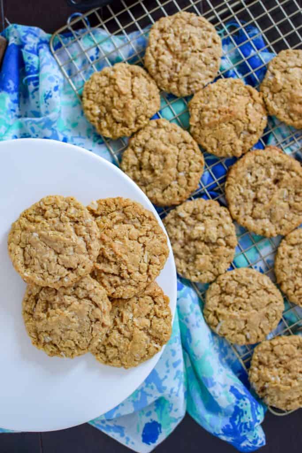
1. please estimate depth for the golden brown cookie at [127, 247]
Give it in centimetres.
approximately 49.5 cm
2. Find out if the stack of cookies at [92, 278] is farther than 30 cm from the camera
yes
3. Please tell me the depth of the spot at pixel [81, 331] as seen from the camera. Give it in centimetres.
approximately 49.0 cm
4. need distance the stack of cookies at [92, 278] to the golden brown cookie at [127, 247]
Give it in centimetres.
approximately 3.5 cm
